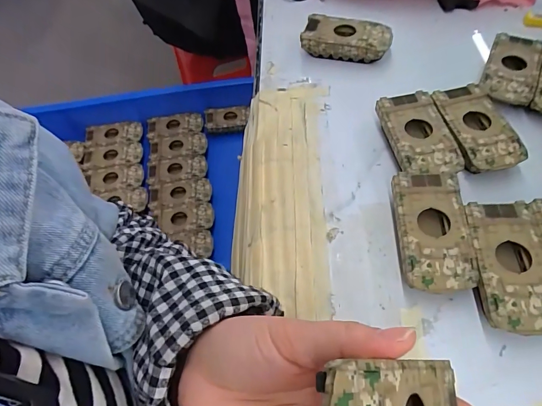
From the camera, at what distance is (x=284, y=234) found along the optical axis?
0.963 ft

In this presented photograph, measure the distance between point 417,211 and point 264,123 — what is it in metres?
0.182

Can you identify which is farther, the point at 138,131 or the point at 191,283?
the point at 138,131

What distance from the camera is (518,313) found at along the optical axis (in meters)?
0.222

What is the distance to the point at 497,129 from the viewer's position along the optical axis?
12.12 inches

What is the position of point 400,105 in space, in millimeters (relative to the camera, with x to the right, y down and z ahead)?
(121, -91, 338)

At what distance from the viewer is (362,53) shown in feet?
1.326

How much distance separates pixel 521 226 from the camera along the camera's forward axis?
253 mm

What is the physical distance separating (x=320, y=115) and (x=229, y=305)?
0.241 m

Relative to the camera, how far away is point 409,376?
0.141m

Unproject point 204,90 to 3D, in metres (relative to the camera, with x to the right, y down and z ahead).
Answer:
(-0.113, -0.198, 0.678)

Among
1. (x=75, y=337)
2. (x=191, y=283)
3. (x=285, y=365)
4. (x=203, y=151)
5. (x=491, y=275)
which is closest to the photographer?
(x=285, y=365)

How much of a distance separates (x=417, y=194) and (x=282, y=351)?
0.177m

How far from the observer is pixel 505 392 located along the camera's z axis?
0.710 feet

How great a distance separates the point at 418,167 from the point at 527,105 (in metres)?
0.140

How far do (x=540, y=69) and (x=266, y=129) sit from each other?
0.275m

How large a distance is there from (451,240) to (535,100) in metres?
0.184

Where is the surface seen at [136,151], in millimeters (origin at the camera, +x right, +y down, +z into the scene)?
(-234, -88, 685)

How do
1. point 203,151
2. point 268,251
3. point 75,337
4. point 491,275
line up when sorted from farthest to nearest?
1. point 203,151
2. point 268,251
3. point 491,275
4. point 75,337

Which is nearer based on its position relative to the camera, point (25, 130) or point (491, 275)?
point (25, 130)

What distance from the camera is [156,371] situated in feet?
0.610

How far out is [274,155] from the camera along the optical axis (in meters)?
0.346
